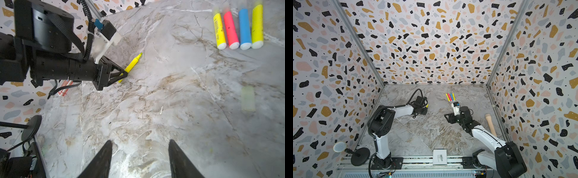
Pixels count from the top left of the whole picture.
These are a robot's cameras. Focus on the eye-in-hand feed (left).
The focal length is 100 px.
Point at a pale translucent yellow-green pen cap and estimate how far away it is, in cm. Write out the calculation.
Position in the image: (248, 98)
Opposite edges: (246, 85), (248, 113)
Apparent span = √((248 - 246)² + (113 - 85)²) = 28 px
True span ≈ 4.5 cm
Depth = focal length · true span / apparent span = 100 · 4.5 / 28 = 16.1 cm
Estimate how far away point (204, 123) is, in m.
0.18
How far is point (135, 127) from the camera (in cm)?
24.0
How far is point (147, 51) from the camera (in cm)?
32.9
